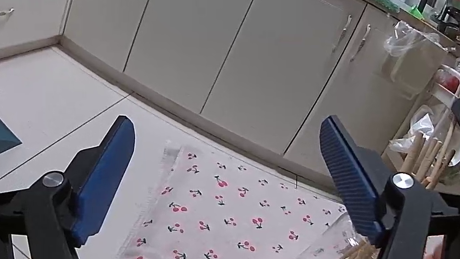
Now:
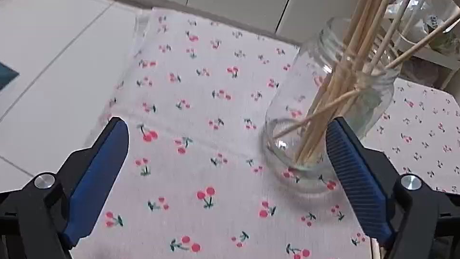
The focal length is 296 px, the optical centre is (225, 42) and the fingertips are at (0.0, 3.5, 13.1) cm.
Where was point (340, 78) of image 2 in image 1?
[362, 252]
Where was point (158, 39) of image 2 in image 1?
[188, 180]
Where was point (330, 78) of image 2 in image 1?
[353, 251]
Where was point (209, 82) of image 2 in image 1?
[235, 232]
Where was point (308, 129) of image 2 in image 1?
out of view
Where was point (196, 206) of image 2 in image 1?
out of view
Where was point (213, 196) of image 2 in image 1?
out of view
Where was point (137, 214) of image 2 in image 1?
out of view
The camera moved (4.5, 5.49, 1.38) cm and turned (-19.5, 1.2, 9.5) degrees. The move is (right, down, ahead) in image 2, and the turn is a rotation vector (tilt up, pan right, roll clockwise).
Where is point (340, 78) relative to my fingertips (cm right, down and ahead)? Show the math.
Same point in image 1: (362, 252)
Lens distortion: too large to triangulate
Depth ≈ 19.0 cm
Right of the camera ≈ 7.8 cm
Down from the camera ≈ 2.5 cm
From the fingertips = (right, down, depth) - fingertips = (7.8, 2.5, 19.0) - (0.0, 3.5, 13.1) = (7.8, -1.0, 5.9) cm
If I closed now, would that point be between the fingertips? no
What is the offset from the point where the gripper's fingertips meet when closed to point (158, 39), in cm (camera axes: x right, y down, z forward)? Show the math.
Same point in image 1: (188, 180)
Lens distortion: noticeable, but triangulation still works here
With the camera's turn undone = (188, 180) rotated by (19.5, -1.2, -9.5) degrees = (199, 75)
Disparity in x = 199 - 158 = 41 px
Pixels from centre = 199 - 225 = -26 px
Depth = (focal length * move right - pixels from centre * move ahead) / disparity = (296 * 4.5 - (-26) * 1.38) / 41 = (1332 - (-35.88)) / 41 = 1367.88 / 41 = 33.4 cm
Right of the camera ≈ -7.7 cm
Down from the camera ≈ -0.4 cm
From the fingertips = (right, down, depth) - fingertips = (-7.7, -0.4, 33.4) - (0.0, 3.5, 13.1) = (-7.7, -3.9, 20.3) cm
If I closed now, would that point be between the fingertips? no
